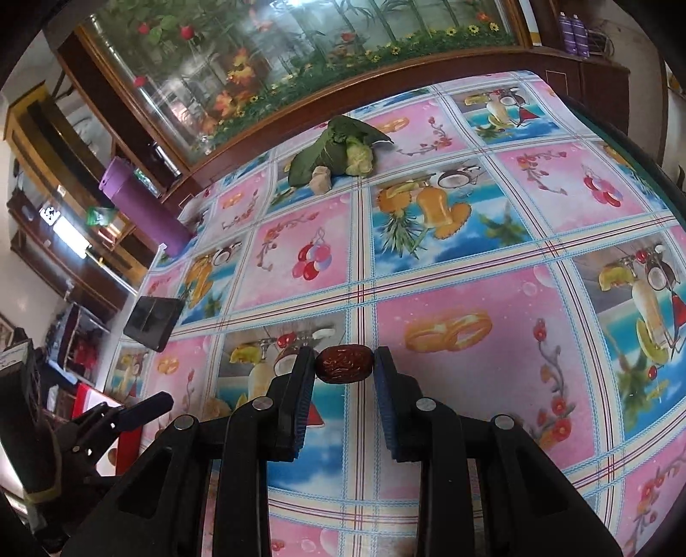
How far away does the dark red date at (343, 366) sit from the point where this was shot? 115 mm
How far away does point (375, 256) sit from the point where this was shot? 208 mm
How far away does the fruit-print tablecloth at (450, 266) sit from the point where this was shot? 173 mm
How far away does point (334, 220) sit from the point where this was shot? 259 mm
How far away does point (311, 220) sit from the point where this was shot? 278 mm
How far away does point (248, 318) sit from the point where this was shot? 231 mm
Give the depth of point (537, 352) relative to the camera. 115 mm
